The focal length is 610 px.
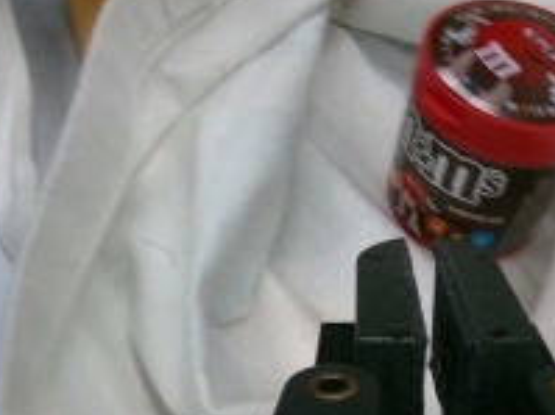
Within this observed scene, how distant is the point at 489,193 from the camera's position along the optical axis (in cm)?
19.3

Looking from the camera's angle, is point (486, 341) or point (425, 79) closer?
point (486, 341)

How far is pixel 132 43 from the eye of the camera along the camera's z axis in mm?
232

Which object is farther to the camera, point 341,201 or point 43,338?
point 341,201

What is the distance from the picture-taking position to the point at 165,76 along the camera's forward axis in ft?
0.790

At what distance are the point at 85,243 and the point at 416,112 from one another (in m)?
0.117

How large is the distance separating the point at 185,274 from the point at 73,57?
0.142 meters

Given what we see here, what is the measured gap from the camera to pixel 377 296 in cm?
8.6

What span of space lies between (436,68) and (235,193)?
7.4 cm

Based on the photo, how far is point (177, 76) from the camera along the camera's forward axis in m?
0.242

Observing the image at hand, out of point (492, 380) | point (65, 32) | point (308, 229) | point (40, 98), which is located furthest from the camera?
point (65, 32)

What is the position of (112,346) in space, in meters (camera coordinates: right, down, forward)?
(-0.053, 0.046, 0.205)

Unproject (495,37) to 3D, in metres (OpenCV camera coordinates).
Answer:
(0.070, -0.055, 0.190)

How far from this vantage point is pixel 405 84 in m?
0.283

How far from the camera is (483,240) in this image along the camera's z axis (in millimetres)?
213

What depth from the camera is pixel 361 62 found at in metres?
0.292

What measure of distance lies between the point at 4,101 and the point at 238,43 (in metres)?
0.094
